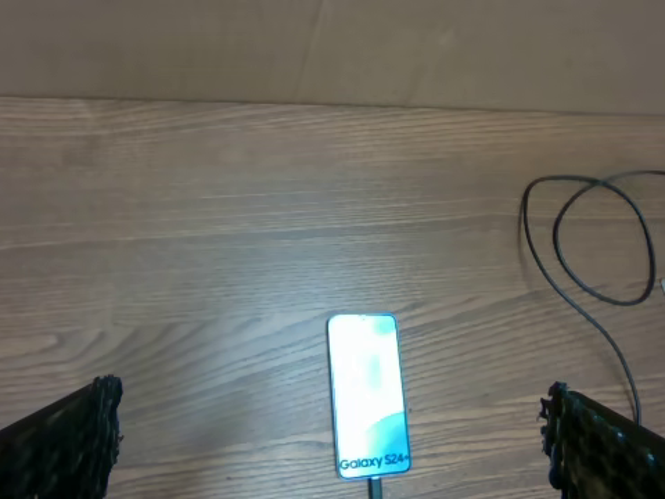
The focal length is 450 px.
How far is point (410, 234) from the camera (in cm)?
53.4
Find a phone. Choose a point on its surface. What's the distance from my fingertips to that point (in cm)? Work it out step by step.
Where the fingertips would meet: pixel (332, 409), depth ≈ 9.5 cm
Phone: pixel (370, 422), depth ≈ 45.0 cm
Forward = object depth - fingertip depth = 45.0 - 9.5 = 35.5 cm
Right of the fingertips ≈ 3.5 cm
Down from the fingertips ≈ 13.8 cm
Distance = sqrt(forward^2 + right^2 + down^2) = sqrt(35.5^2 + 3.5^2 + 13.8^2) = 38.2 cm
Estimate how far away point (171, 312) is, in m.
0.44
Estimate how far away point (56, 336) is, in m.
0.41
